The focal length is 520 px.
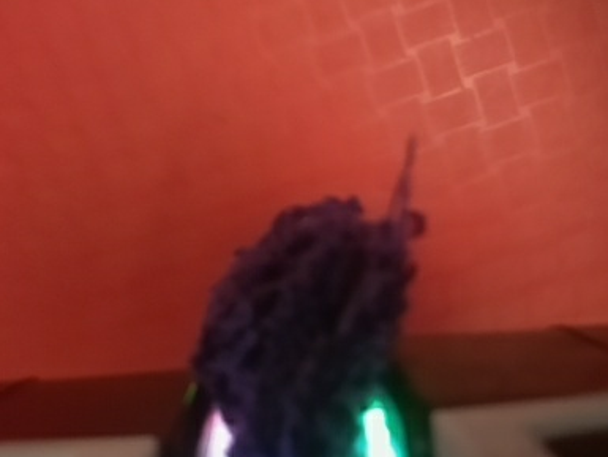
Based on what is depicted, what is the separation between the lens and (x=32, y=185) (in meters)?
0.11

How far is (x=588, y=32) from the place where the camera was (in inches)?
3.64

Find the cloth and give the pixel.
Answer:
[313,312]

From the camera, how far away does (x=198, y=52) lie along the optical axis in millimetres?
100

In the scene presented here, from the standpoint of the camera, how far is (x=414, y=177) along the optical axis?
10.0cm

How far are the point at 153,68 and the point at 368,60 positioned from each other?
0.04 meters

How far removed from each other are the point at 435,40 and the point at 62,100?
7.5 centimetres

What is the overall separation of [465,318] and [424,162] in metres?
0.03

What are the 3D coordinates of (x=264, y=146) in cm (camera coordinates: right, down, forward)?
(-0.8, -1.6, 10.2)

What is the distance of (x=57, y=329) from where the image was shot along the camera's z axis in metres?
0.11

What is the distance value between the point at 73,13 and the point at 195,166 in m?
0.04

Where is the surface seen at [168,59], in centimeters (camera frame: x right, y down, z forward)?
(-2.7, -3.3, 10.1)

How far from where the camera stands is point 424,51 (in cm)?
9.6

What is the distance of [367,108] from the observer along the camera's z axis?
0.10 meters

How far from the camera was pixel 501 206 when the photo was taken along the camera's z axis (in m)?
0.10
